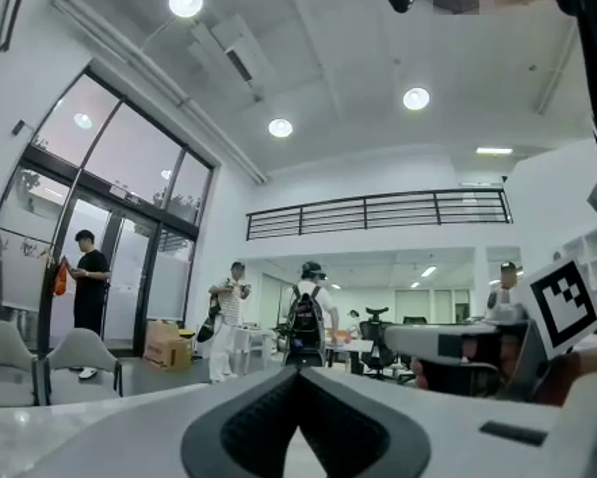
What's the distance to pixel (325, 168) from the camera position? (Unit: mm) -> It's roughly 5364 mm from the lens.
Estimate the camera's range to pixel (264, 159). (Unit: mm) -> 5884 mm.
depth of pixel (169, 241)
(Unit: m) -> I'd say 3.769 m.
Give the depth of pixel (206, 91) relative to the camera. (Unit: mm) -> About 3817 mm.
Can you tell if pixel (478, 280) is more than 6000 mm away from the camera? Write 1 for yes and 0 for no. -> 0
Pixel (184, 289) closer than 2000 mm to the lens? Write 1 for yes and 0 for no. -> 0
